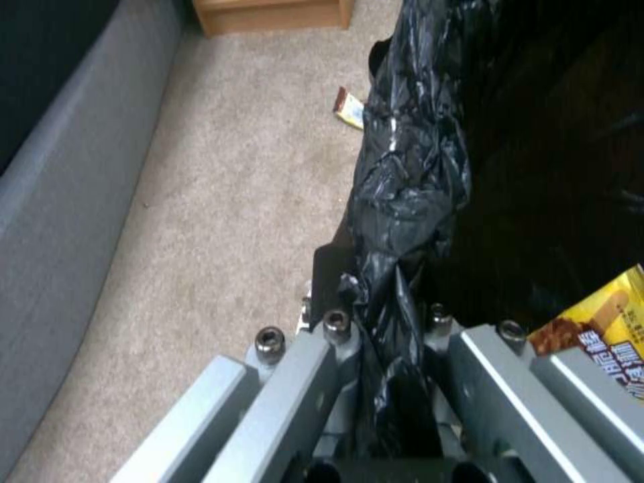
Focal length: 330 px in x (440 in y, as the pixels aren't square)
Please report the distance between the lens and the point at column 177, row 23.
34.1 in

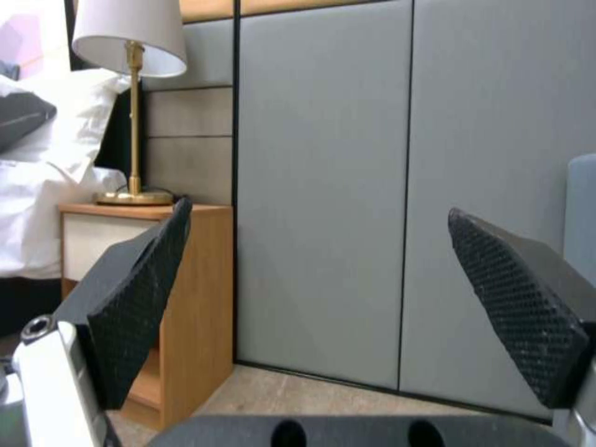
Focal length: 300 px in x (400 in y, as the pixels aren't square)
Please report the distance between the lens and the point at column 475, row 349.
34.5 in

